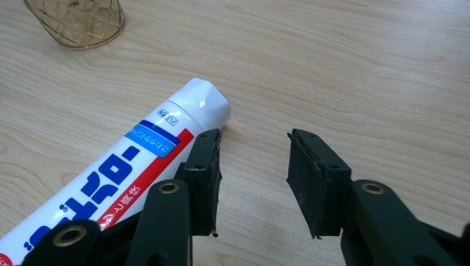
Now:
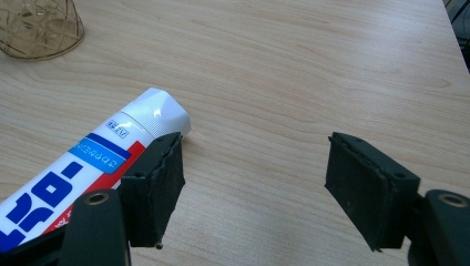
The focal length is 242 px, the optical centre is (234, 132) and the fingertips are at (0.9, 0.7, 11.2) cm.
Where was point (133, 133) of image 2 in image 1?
[182, 121]
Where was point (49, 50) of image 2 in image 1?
[95, 39]
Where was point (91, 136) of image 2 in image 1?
[144, 123]
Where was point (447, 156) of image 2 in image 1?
out of view
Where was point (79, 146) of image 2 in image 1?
[135, 132]
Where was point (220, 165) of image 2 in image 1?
[256, 151]
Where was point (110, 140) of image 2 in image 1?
[161, 127]
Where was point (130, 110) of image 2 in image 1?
[177, 99]
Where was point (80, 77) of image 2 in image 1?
[124, 64]
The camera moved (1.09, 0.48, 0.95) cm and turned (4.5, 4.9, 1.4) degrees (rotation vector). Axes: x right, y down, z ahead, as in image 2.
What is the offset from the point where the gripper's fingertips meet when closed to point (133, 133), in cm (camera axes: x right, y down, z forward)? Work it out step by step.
Same point in image 1: (182, 121)
Lens distortion: small
Corrected for the turn = (182, 121) rotated by (-4.5, -4.9, -1.4) degrees = (160, 142)
Disparity in x = 160 - 133 = 27 px
Pixels from centre = 160 - 234 = -74 px
Depth = (focal length * move right - pixels from centre * move ahead) / disparity = (242 * 1.09 - (-74) * 0.95) / 27 = (263.78 - (-70.3)) / 27 = 334.08 / 27 = 12.4 cm
Right of the camera = (x - centre x) * depth / focal length = (133 - 234) * 12.4 / 242 = -5.2 cm
Down from the camera = (y - centre y) * depth / focal length = (133 - 132) * 12.4 / 242 = 0.1 cm
Offset = (right, down, depth) - fingertips = (-5.2, 0.1, 12.4) - (0.9, 0.7, 11.2) = (-6.1, -0.6, 1.2) cm
Between the fingers? no
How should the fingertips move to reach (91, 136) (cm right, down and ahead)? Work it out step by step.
Same point in image 1: (144, 123)
Lens distortion: small
Corrected for the turn = (144, 123) rotated by (-4.5, -4.9, -1.4) degrees = (120, 145)
Disparity in x = 120 - 91 = 29 px
Pixels from centre = 120 - 234 = -114 px
Depth = (focal length * move right - pixels from centre * move ahead) / disparity = (242 * 1.09 - (-114) * 0.95) / 29 = (263.78 - (-108.3)) / 29 = 372.08 / 29 = 12.8 cm
Right of the camera = (x - centre x) * depth / focal length = (91 - 234) * 12.8 / 242 = -7.6 cm
Down from the camera = (y - centre y) * depth / focal length = (136 - 132) * 12.8 / 242 = 0.2 cm
Offset = (right, down, depth) - fingertips = (-7.6, 0.2, 12.8) - (0.9, 0.7, 11.2) = (-8.5, -0.5, 1.6) cm
Between the fingers? no
